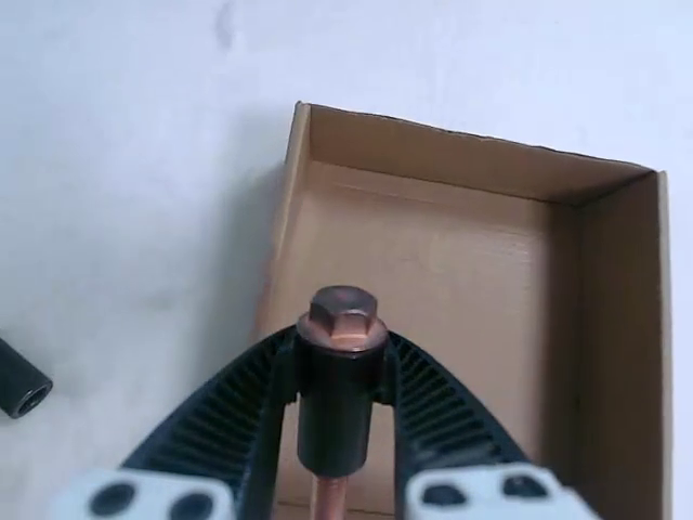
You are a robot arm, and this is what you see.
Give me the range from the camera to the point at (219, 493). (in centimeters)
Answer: 7.4
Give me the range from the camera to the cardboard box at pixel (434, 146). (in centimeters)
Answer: 20.1
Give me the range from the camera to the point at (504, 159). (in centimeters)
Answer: 20.6
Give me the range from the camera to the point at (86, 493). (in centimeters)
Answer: 7.2
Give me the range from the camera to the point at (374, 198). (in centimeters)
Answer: 23.1
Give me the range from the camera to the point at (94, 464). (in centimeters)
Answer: 19.5
